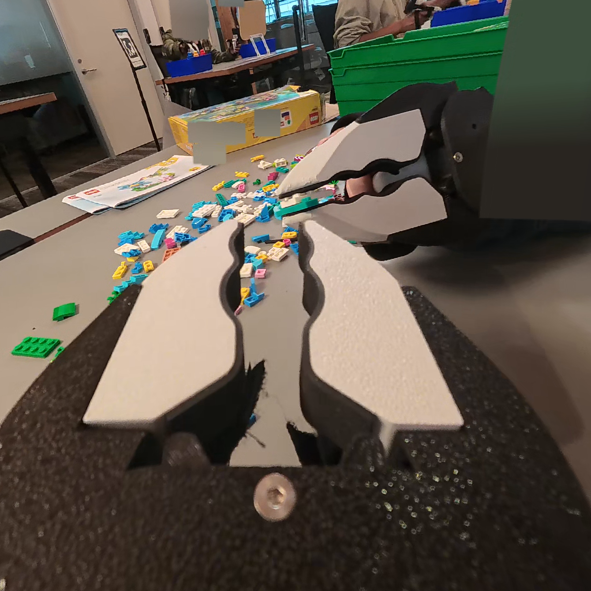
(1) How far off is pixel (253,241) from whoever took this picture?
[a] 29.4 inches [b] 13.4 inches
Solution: [b]
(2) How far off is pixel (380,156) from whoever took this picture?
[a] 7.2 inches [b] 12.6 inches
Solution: [a]
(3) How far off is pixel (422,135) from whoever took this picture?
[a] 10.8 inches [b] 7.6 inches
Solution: [b]
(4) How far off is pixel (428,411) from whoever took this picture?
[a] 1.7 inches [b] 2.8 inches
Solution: [b]
